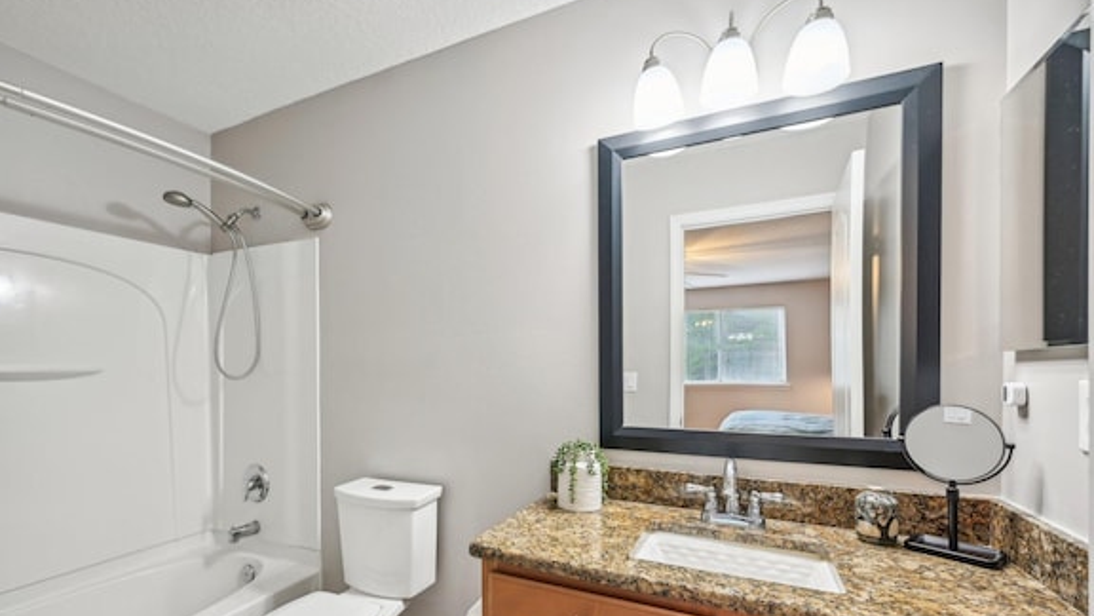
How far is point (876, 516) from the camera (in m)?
1.167
